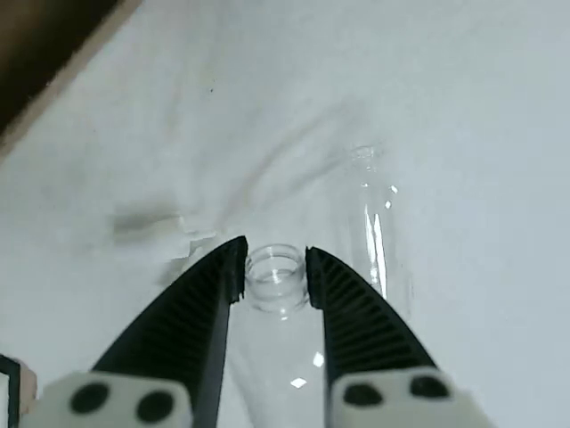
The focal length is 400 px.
### Need depth of the spot at (297, 102) from the camera. I need it in meters. Number only.
0.220

### From the spot at (397, 141), how far is the spot at (297, 102) in meters? Number only.
0.065

### I'd like the distance from the camera to the spot at (28, 365). I need it in meters. Number only.
0.243

### Between the spot at (28, 365) and the spot at (503, 392), how far is it in meters? Number only.
0.348

### How much farther from the camera is the spot at (503, 392) than the spot at (37, 85) in meters? Number only.
0.134

### What's the camera depth reading for the spot at (397, 141) in meters? Number only.
0.239

